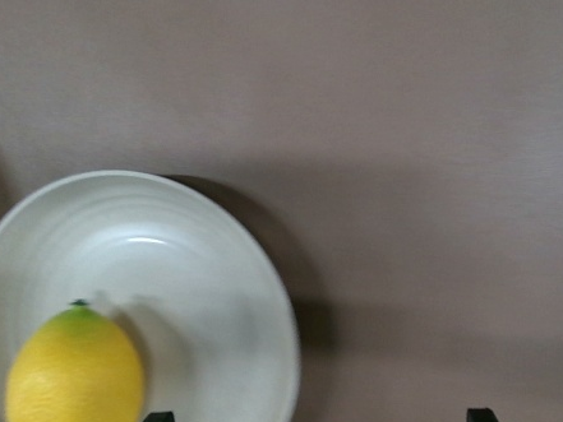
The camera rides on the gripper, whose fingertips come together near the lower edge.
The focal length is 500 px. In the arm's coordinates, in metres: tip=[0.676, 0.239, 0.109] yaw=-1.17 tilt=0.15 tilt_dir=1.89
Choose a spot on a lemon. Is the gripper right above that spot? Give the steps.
Lemon: at (75, 388)
Where the gripper would land: (366, 319)
Error right in the picture ≈ -0.140 m
Error up in the picture ≈ -0.024 m
Picture right, in the arm's axes = (cos(yaw), sin(yaw)) = (cos(-1.17), sin(-1.17)) = (0.390, -0.921)
Picture up, in the arm's axes = (-sin(yaw), cos(yaw)) = (0.921, 0.390)
Move = error right * picture right + error up * picture up = -0.140 * (0.390, -0.921) + (-0.024) * (0.921, 0.390) = (-0.077, 0.120) m
Target = tip + move = (0.676, 0.239) + (-0.077, 0.120) = (0.599, 0.359) m
Distance to move = sqrt((-0.077)^2 + 0.120^2) = 0.143 m
Lined up (within 0.02 m)? 0.143 >= 0.02, so no
